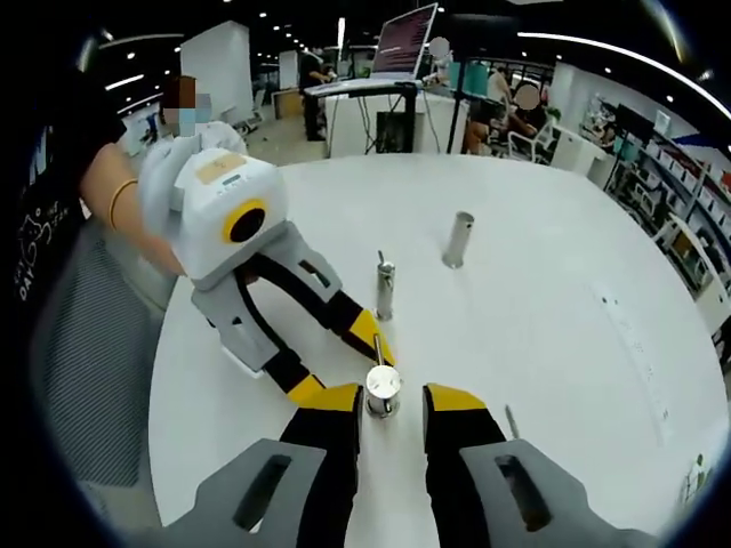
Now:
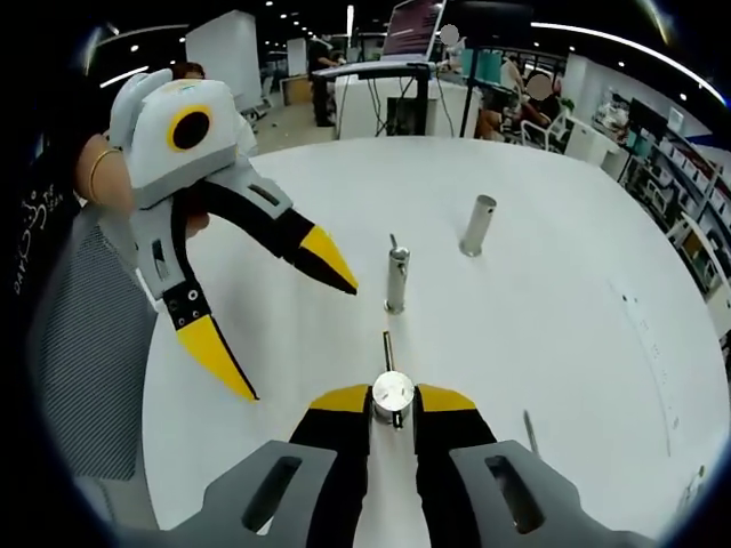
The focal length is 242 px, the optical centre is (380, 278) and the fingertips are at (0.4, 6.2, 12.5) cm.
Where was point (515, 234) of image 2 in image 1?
[495, 245]
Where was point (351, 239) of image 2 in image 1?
[342, 253]
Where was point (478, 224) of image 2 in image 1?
[458, 239]
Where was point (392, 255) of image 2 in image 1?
[380, 269]
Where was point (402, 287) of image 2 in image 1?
[389, 297]
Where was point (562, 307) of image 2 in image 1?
[540, 311]
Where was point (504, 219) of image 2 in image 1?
[485, 231]
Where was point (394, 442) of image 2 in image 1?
[388, 435]
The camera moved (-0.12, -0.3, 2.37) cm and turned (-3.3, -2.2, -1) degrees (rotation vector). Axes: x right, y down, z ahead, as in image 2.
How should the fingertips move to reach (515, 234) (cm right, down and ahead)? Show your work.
In image 1: (495, 245)
Lens distortion: too large to triangulate
Depth ≈ 26.5 cm
Right of the camera ≈ 16.8 cm
Down from the camera ≈ -5.4 cm
From the fingertips = (right, down, depth) - fingertips = (16.8, -5.4, 26.5) - (0.4, 6.2, 12.5) = (16.4, -11.6, 14.0) cm
Between the fingers? no
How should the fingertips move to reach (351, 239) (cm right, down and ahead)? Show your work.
In image 1: (342, 253)
Lens distortion: small
With the camera's turn undone = (342, 253) rotated by (3.3, 2.2, 1) degrees = (352, 238)
Shift in x = 352 - 351 = 1 px, too small to triangulate
Depth ≈ 25.3 cm
Right of the camera ≈ -3.2 cm
Down from the camera ≈ -4.2 cm
From the fingertips = (right, down, depth) - fingertips = (-3.2, -4.2, 25.3) - (0.4, 6.2, 12.5) = (-3.6, -10.4, 12.8) cm
Between the fingers? no
